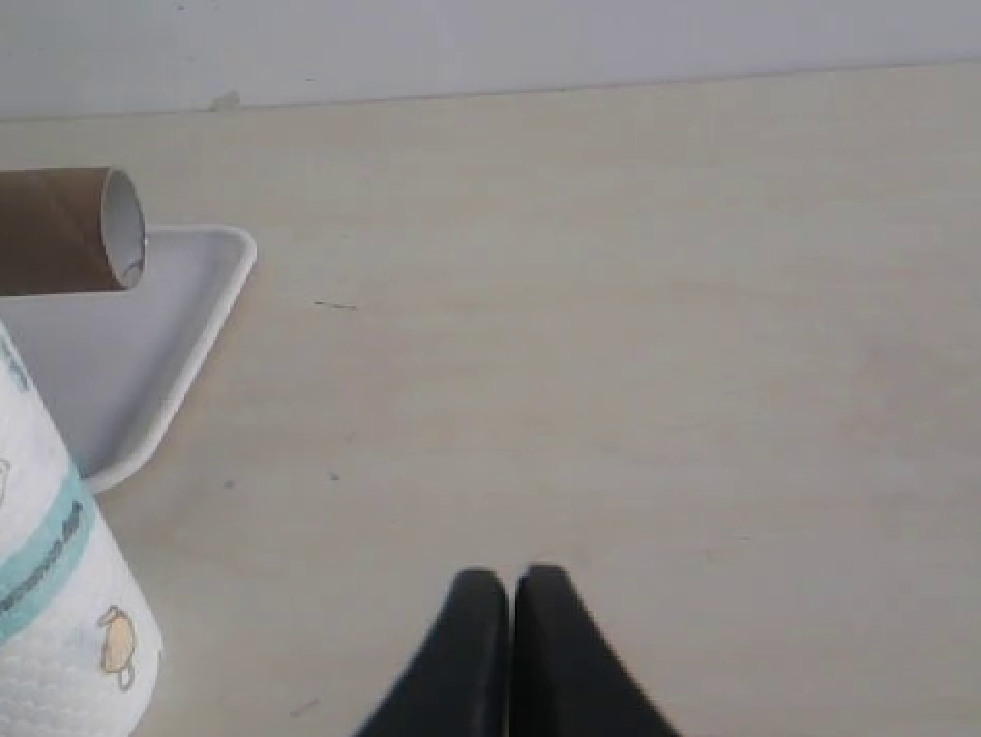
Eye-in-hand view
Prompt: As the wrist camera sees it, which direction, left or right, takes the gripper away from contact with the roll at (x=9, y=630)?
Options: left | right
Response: right

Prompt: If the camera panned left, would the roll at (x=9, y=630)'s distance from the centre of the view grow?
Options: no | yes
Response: no

